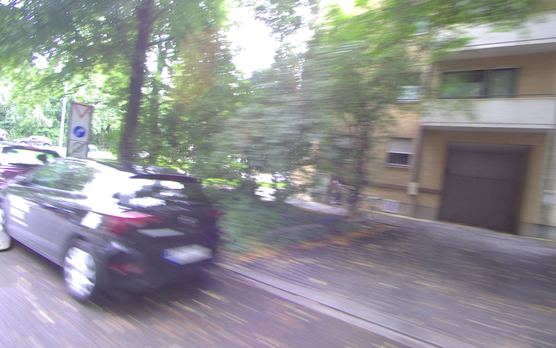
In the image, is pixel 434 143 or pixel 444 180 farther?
pixel 444 180

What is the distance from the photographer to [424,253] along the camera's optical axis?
6.49 m

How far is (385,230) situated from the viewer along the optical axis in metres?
8.78

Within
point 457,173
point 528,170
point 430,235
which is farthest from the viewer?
point 457,173

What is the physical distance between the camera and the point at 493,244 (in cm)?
809

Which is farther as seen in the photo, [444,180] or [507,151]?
[444,180]

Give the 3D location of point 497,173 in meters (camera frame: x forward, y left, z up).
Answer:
(13.33, -10.16, 0.39)

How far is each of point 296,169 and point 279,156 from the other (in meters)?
1.22

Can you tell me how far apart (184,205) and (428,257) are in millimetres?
5346

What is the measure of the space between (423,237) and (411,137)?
5640 mm

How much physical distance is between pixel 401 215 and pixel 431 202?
129 centimetres

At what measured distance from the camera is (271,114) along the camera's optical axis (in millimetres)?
5173

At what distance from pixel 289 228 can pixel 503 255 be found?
5340 mm

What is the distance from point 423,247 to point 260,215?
412 centimetres

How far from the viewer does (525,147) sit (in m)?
11.1

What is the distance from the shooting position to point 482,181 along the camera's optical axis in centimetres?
1369

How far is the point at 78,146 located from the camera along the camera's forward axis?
33.8 feet

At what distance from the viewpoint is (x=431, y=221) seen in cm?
1163

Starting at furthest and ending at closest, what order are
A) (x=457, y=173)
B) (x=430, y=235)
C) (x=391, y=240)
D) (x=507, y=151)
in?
(x=457, y=173) > (x=507, y=151) > (x=430, y=235) > (x=391, y=240)

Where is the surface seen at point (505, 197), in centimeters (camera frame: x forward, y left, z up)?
(1321, -1046, -68)

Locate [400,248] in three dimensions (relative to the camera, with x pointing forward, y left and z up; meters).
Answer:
(6.72, -2.86, -1.50)

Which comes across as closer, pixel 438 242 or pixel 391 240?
pixel 391 240

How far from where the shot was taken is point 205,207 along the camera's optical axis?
3612 mm
